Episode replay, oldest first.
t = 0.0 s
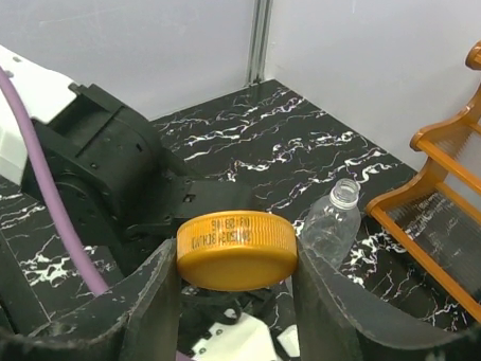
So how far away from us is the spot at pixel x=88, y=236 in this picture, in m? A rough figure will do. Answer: 0.27
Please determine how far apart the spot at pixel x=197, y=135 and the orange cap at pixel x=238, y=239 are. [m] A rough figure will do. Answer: 0.75
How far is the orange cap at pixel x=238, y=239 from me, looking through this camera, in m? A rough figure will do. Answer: 0.12
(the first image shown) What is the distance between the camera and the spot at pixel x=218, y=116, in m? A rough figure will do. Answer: 0.92
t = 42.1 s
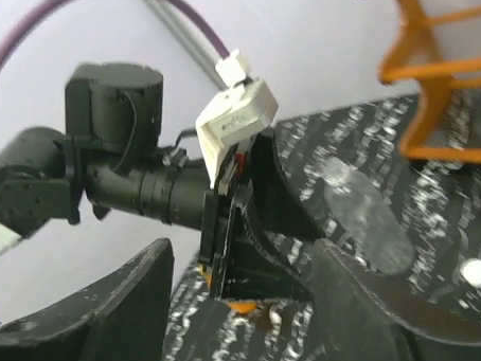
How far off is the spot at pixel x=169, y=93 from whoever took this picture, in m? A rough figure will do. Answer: 1.01
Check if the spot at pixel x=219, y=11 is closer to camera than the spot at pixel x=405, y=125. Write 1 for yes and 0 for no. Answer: 0
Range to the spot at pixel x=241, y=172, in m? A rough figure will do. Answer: 0.32
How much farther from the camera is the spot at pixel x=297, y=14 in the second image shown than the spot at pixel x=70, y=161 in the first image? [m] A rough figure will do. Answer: 0.60
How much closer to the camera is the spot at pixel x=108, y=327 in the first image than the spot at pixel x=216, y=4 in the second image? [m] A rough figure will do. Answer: 0.84
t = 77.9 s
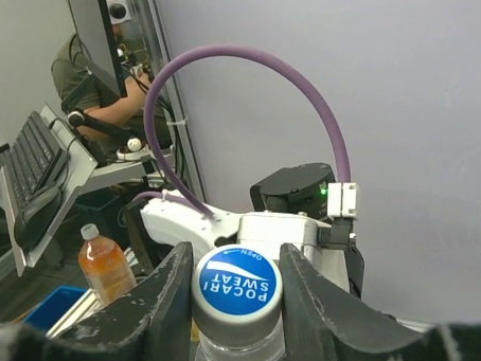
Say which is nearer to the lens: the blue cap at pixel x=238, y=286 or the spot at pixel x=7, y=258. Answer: blue cap at pixel x=238, y=286
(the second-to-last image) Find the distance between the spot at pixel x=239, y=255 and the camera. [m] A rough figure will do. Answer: 0.31
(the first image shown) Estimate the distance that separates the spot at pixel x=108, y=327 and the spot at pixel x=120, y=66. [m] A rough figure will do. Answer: 0.84
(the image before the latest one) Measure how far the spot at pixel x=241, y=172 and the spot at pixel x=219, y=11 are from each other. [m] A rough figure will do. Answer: 0.71
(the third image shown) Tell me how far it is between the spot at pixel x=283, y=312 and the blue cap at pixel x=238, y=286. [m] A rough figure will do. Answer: 0.03
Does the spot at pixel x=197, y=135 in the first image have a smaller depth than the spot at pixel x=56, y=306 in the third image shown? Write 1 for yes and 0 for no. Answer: 1
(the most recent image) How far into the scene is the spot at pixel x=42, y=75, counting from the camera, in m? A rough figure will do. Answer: 2.26
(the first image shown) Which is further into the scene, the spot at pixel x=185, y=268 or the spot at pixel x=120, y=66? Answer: spot at pixel x=120, y=66
